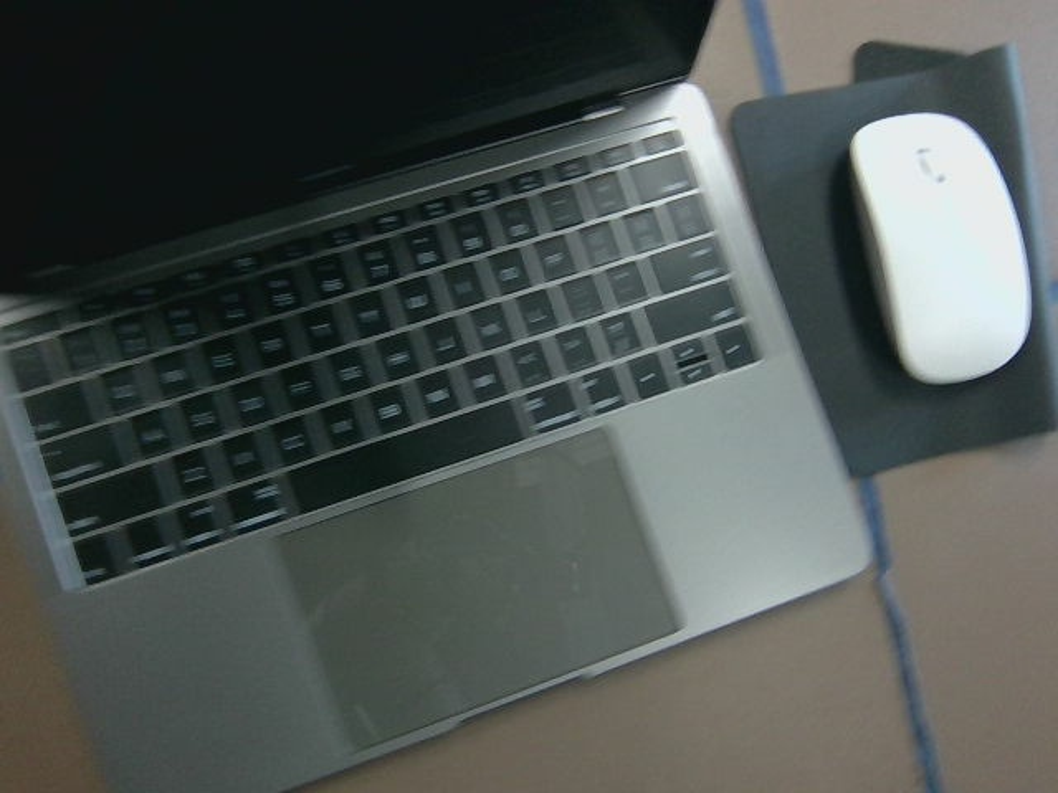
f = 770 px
[request] The mouse at pixel <934, 207> — how long is it? [millimetres] Reply in plain English.
[reply] close to 115 mm
[request] I'd like to know the width of the mouse at pixel <934, 207>. [millimetres] Reply in plain English.
[reply] 64 mm or so.
